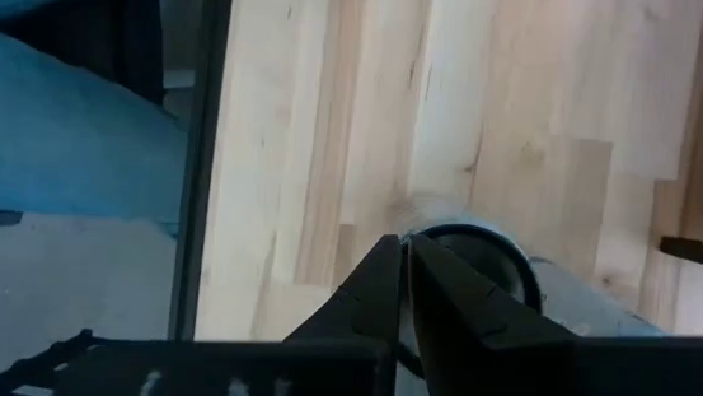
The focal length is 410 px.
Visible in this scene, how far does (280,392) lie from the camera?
3.8cm

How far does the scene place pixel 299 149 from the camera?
0.964 ft

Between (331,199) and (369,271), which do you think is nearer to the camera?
(369,271)

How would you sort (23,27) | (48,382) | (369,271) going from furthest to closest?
(23,27) > (48,382) > (369,271)

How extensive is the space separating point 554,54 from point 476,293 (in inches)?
9.99

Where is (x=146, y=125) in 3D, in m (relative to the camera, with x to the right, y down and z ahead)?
(-0.276, -0.098, 0.568)

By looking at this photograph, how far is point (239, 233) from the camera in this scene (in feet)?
0.99

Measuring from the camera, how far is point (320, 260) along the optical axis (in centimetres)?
29.7

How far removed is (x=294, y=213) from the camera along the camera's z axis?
0.30 m

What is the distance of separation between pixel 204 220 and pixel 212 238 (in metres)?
0.01

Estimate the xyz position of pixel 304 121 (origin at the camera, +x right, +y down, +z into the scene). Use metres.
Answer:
(-0.033, -0.054, 0.292)

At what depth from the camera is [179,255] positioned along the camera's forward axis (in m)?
0.31

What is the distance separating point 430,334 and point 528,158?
224 mm

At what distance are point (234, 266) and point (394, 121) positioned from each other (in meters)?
0.15

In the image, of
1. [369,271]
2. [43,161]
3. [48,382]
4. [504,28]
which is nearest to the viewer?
[369,271]

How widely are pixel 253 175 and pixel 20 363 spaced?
1.183 feet

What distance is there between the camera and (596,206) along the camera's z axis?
271 mm

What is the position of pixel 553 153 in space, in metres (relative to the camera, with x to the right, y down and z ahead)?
(0.137, -0.030, 0.272)

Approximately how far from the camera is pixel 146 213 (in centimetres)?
58.2

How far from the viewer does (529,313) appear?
6.5 centimetres

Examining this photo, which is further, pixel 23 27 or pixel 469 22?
pixel 23 27

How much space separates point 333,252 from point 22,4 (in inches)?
24.02

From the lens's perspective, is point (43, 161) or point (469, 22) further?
point (43, 161)
